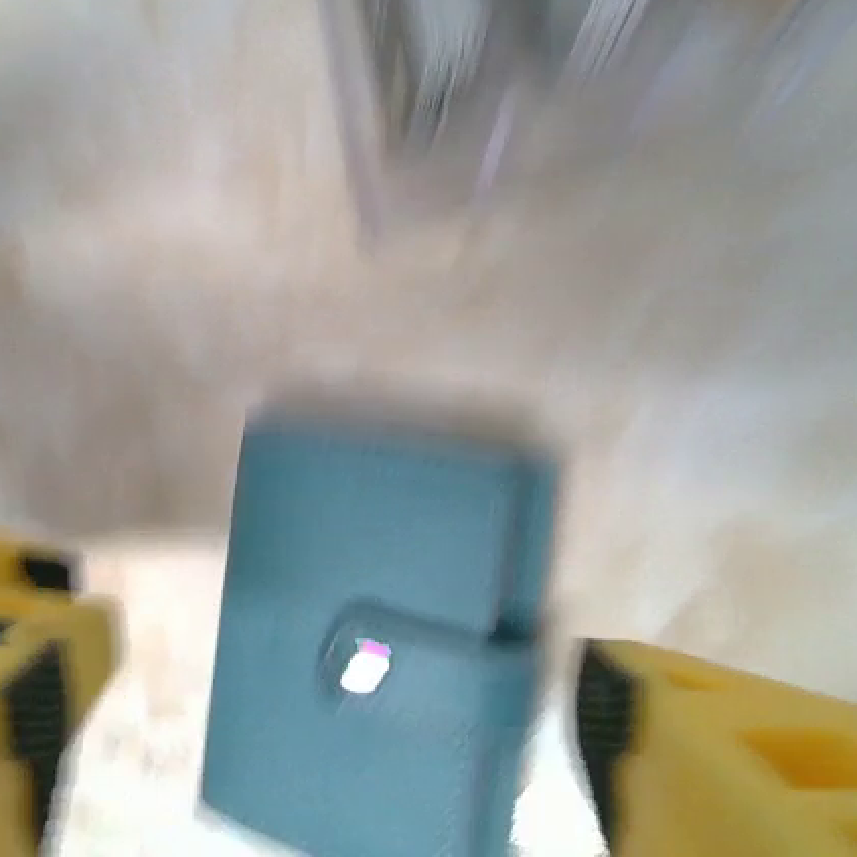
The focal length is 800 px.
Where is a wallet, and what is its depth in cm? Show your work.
Position in the image: (373, 693)
Endpoints: (219, 624), (537, 660)
Apparent span = √((537 - 219)² + (660 - 624)²) = 320 px
Real span ≈ 8.3 cm
Depth = focal length · real span / apparent span = 800 · 8.3 / 320 = 20.8 cm
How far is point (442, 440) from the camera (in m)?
0.20
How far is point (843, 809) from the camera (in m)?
0.06
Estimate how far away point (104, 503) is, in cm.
24.9
